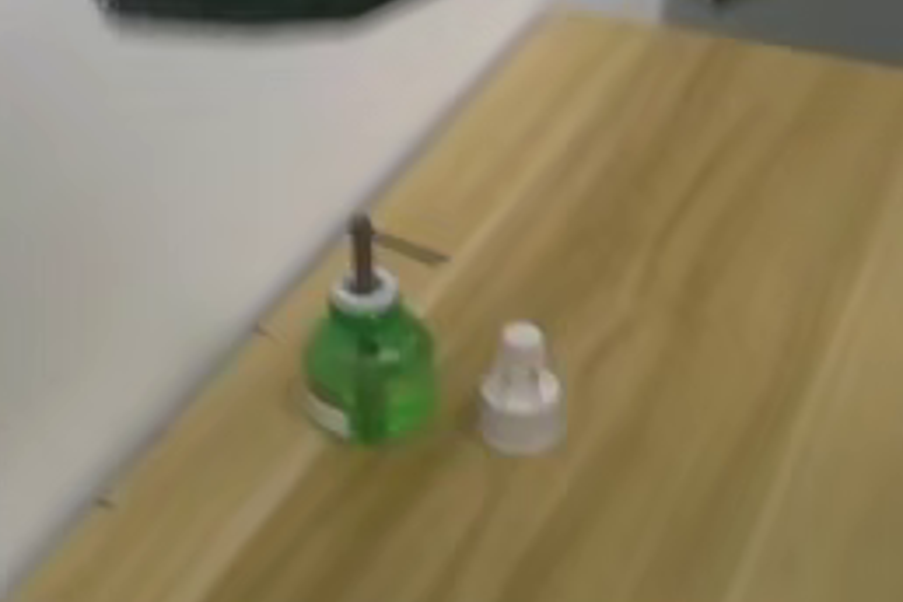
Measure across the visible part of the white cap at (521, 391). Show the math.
Actual size ≈ 4.4 cm
Endpoints: (521, 320), (521, 453)
Size in the image = 453 − 320 = 133 px
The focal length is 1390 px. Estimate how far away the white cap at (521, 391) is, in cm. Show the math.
Distance = focal length × actual size ÷ size in the image = 1390 × 4.4 ÷ 133 = 46.0 cm
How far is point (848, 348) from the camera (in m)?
0.483
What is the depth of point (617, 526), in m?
0.423
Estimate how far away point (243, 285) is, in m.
0.504
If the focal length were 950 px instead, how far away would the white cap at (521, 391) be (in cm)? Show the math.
Distance = focal length × actual size ÷ size in the image = 950 × 4.4 ÷ 133 = 31.4 cm
